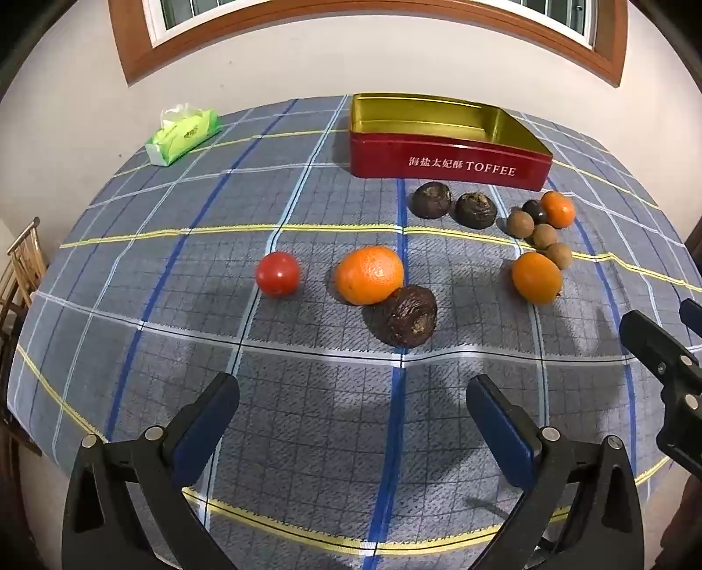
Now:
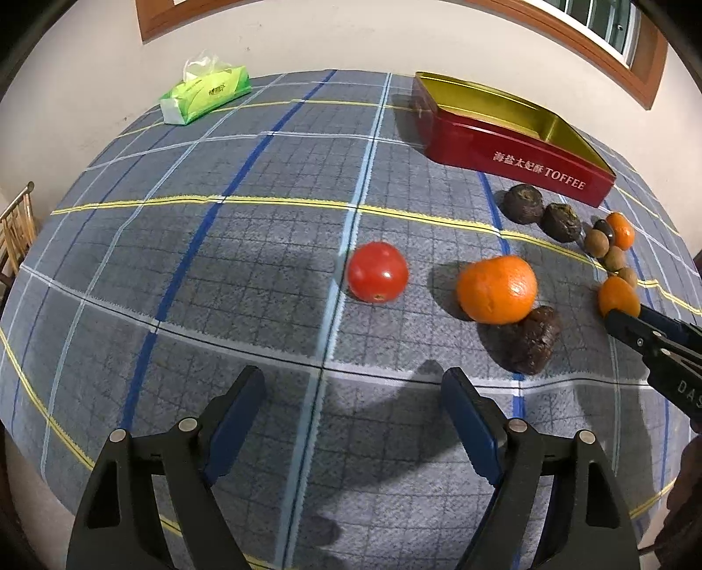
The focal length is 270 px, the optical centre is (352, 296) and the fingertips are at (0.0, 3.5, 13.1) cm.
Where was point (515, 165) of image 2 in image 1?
[432, 166]
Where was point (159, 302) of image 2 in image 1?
[144, 308]
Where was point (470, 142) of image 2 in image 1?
[386, 154]
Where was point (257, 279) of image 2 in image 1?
[207, 287]
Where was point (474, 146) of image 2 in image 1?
[390, 157]
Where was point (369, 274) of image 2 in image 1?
[267, 276]
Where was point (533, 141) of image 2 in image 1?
[451, 140]
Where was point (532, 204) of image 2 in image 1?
[436, 198]
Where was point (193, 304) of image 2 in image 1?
[166, 308]
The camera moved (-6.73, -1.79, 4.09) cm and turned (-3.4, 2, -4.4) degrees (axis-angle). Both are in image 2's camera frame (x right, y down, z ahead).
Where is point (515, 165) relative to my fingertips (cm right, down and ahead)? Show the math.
Match in image 1: (432, 166)
Lens distortion: too large to triangulate
Depth by eye ≈ 19.5 cm
Right of the camera ≈ 15.2 cm
Down from the camera ≈ -12.2 cm
From the fingertips = (right, down, depth) − fingertips = (15.2, -12.2, 19.5) − (0.0, 3.5, 13.1) = (15.2, -15.7, 6.4) cm
Would closing now pinch that exact spot? no
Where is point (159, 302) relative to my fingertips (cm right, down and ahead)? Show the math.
Match in image 1: (144, 308)
Lens distortion: too large to triangulate
Depth by eye ≈ 13.8 cm
Right of the camera ≈ -12.1 cm
Down from the camera ≈ 0.4 cm
From the fingertips = (right, down, depth) − fingertips = (-12.1, 0.4, 13.8) − (0.0, 3.5, 13.1) = (-12.1, -3.1, 0.7) cm
Would closing now pinch that exact spot? no
